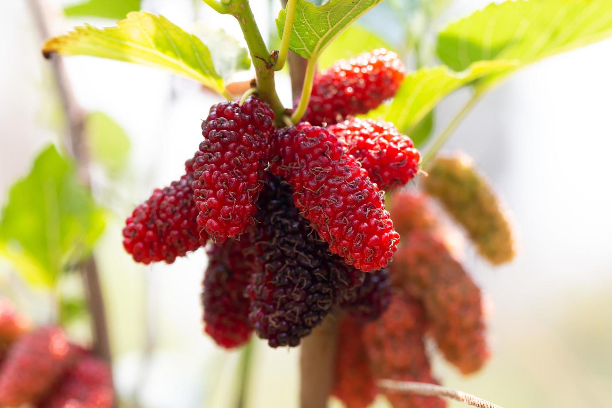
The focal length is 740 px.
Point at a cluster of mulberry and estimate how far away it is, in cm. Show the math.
Pixel: (287, 209)
Edge pixels: (202, 302), (402, 67)
Span in the image = √((402 - 202)² + (302 - 67)²) = 309 px
Real span ≈ 4.9 cm
Distance from the camera = focal length × real span / span in the image = 740 × 4.9 / 309 = 11.7 cm
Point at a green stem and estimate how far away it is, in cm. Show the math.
Pixel: (449, 130)
Edge pixels: (421, 167), (480, 92)
Span in the image = √((480 - 421)² + (167 - 92)²) = 95 px
Real span ≈ 2.2 cm
Distance from the camera = focal length × real span / span in the image = 740 × 2.2 / 95 = 17.1 cm
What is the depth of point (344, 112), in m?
0.132
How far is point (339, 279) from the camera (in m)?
0.118
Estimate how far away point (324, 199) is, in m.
0.109
